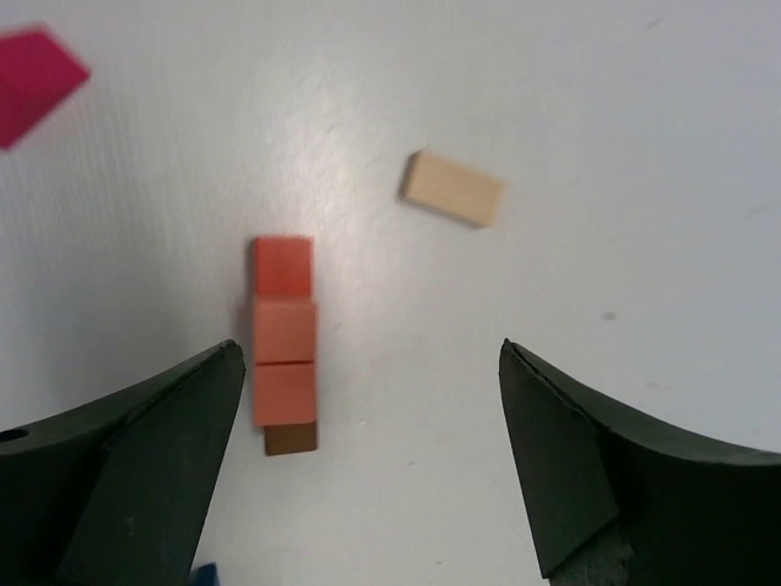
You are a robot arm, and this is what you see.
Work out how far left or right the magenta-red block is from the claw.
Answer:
left 160 millimetres
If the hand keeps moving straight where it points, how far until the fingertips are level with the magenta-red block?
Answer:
approx. 141 millimetres
